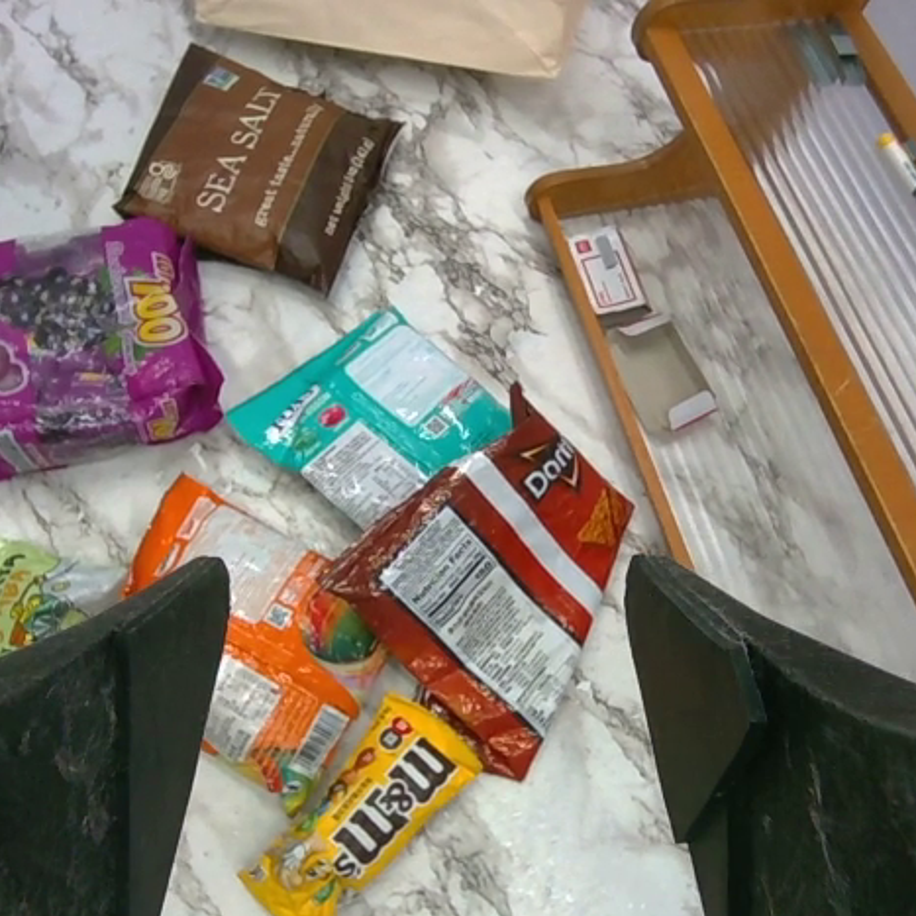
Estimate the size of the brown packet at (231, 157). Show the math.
Actual size ≈ 15.4 cm
Edges: (153, 125), (362, 211)
Apparent size = √((362 - 153)² + (211 - 125)²) = 226 px
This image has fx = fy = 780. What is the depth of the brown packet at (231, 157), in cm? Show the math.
Distance = focal length · actual size / apparent size = 780 · 15.4 / 226 = 53.2 cm
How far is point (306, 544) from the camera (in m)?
0.47
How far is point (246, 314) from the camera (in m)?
0.52
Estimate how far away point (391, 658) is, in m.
0.45
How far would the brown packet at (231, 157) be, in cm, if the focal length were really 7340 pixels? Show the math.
Distance = focal length · actual size / apparent size = 7340 · 15.4 / 226 = 500.2 cm
